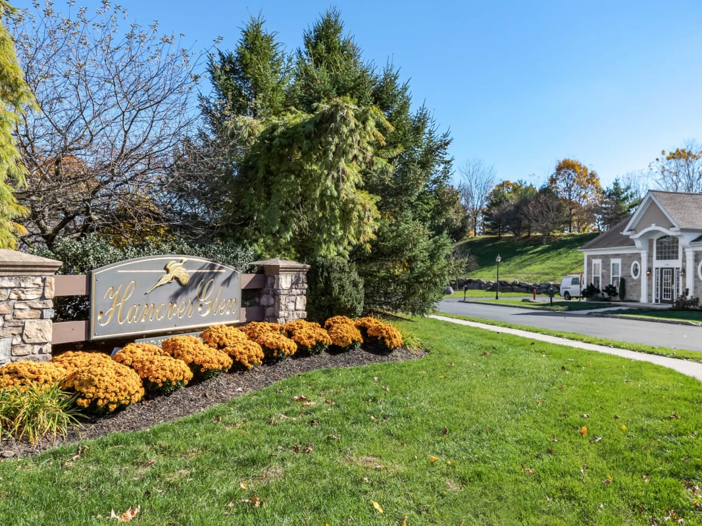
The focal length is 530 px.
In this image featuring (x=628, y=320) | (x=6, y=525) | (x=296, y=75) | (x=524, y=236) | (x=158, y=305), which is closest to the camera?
(x=6, y=525)

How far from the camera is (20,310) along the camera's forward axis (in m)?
6.01

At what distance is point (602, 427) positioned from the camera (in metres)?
5.02

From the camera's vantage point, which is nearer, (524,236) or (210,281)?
(210,281)

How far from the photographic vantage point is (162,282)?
7436 millimetres

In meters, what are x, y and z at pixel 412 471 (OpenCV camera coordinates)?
(0.48, 1.61, 4.07)

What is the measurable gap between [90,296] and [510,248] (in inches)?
1959

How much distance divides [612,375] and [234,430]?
551 cm

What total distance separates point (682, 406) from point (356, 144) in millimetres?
6672

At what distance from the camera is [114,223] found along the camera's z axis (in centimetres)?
1022

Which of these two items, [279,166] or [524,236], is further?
[524,236]

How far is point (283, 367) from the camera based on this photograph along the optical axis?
7.38 m

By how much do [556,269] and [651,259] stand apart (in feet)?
53.4

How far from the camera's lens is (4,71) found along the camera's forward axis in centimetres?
732

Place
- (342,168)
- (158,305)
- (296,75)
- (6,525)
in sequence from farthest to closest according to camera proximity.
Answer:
(296,75) > (342,168) > (158,305) > (6,525)

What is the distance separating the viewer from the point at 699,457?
4262 mm

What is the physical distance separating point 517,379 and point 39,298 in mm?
5943

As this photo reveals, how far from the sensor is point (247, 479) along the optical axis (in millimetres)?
3975

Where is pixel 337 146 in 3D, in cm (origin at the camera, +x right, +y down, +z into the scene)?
(-22, -209, 951)

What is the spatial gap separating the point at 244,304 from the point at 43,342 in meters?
3.78

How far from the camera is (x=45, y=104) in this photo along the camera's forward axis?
920 centimetres

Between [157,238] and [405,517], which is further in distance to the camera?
[157,238]

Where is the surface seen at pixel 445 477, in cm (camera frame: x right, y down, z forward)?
(72, 163, 398)
